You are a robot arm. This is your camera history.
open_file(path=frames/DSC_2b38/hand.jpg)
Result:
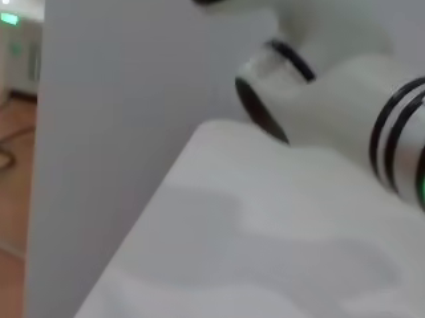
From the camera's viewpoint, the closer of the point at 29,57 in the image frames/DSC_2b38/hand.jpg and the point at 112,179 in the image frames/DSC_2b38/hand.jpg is the point at 112,179 in the image frames/DSC_2b38/hand.jpg.
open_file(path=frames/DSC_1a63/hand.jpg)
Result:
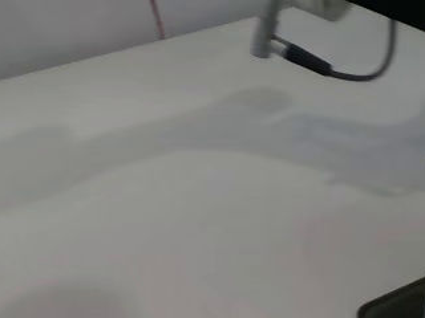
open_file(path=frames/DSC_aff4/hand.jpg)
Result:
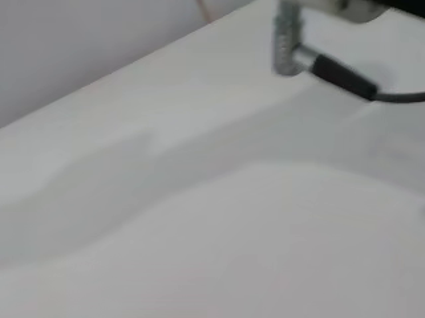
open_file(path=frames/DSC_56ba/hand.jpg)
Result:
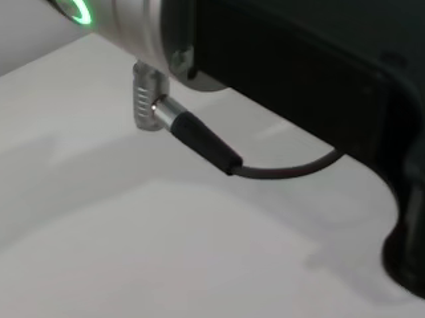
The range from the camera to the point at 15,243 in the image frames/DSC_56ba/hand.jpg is 16.5 in.
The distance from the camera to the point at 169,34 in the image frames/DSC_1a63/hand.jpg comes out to 29.3 in.
